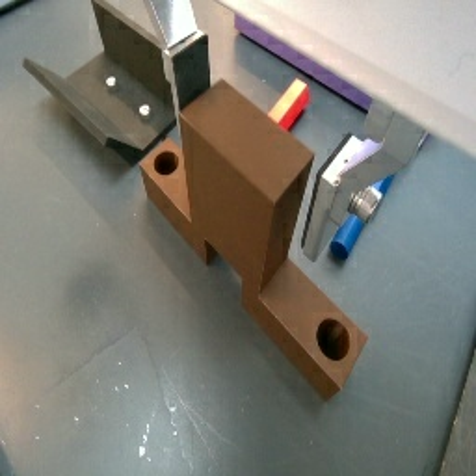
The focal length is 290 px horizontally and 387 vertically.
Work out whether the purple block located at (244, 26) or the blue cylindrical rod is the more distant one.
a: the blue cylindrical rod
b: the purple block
b
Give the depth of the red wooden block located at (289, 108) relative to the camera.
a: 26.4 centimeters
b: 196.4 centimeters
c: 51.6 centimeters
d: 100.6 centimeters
a
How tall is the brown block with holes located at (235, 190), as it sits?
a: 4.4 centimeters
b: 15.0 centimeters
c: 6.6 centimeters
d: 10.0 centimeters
d
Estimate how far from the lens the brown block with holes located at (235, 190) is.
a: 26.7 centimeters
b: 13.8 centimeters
b
